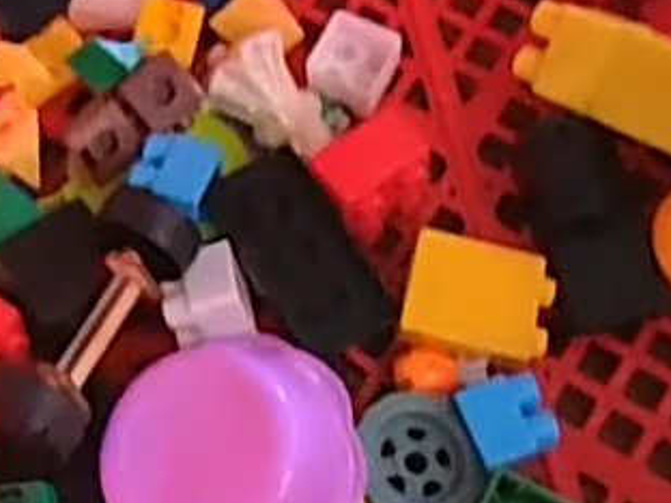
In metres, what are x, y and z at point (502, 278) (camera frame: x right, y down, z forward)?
(0.048, 0.008, 0.397)

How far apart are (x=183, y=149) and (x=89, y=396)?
7.9cm

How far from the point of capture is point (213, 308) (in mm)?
379

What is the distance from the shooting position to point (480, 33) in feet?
1.467

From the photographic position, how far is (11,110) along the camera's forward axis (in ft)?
1.307

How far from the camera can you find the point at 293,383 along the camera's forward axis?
0.364 metres

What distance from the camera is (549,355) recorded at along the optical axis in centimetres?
40.5

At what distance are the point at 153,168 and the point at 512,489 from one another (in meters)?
0.136

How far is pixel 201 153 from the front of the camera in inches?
15.57

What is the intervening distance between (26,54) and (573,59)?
170 millimetres

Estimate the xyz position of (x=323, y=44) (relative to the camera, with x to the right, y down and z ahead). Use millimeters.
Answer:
(-4, -68, 432)

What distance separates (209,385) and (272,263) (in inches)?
2.33

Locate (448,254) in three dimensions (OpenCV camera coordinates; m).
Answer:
(0.033, 0.001, 0.396)

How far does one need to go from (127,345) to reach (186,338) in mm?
17

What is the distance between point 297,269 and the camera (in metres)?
0.397

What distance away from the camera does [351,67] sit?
1.412 feet

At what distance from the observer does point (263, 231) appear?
39.7 centimetres
